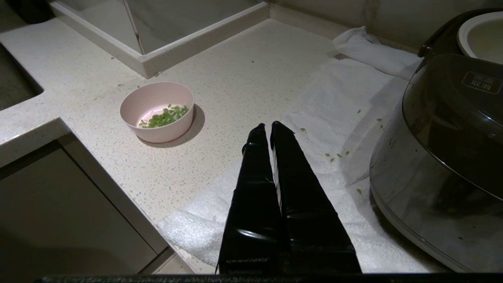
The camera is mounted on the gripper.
1. Find the depth of the rice cooker @ (437, 159). Give it in m. Digits only.
0.190
2. Find the depth of the bowl @ (145, 102). Give it in m. Digits only.
0.454
3. Find the depth of the white towel @ (353, 91). Give it in m. Digits only.
0.483
4. Does the bowl @ (145, 102) have a width larger than 0.22 m? Write 1 for yes and 0 for no.
0
5. Straight-line distance, the white towel @ (353, 91) to the rice cooker @ (437, 159)? Give it in m. Digits only.
0.319
